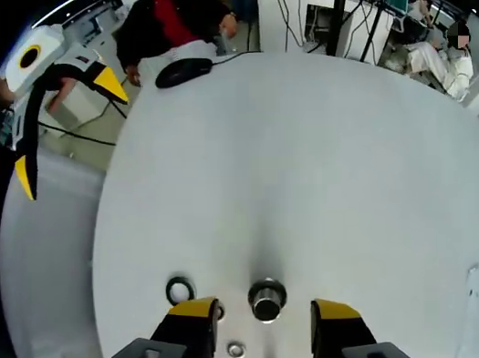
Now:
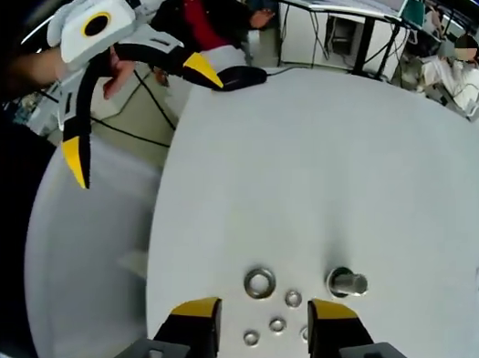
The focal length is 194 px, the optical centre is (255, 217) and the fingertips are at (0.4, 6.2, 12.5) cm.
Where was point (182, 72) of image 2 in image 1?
[95, 87]
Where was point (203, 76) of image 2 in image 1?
[107, 90]
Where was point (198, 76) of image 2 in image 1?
[104, 90]
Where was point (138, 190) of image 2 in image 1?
[84, 197]
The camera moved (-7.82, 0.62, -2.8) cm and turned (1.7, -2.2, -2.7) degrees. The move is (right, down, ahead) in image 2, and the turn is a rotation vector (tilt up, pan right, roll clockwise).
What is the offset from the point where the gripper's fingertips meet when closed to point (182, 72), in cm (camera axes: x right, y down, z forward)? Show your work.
Match in image 1: (95, 87)
Lens distortion: too large to triangulate
Depth ≈ 14.1 cm
Right of the camera ≈ -7.2 cm
Down from the camera ≈ -14.3 cm
Offset = (right, down, depth) - fingertips = (-7.2, -14.3, 14.1) - (0.4, 6.2, 12.5) = (-7.6, -20.5, 1.6) cm
Would the fingertips close on that exact spot? no
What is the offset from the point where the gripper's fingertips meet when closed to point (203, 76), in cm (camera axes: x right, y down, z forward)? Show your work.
Match in image 1: (107, 90)
Lens distortion: too large to triangulate
Depth ≈ 14.6 cm
Right of the camera ≈ -5.1 cm
Down from the camera ≈ -13.7 cm
Offset = (right, down, depth) - fingertips = (-5.1, -13.7, 14.6) - (0.4, 6.2, 12.5) = (-5.5, -19.9, 2.1) cm
Would the fingertips close on that exact spot? no
